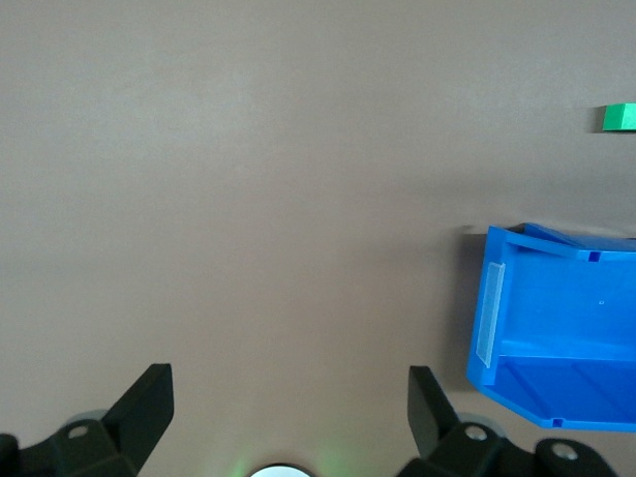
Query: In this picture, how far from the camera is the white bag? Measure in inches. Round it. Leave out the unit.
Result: Not in frame
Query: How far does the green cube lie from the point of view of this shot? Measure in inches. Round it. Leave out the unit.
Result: 21
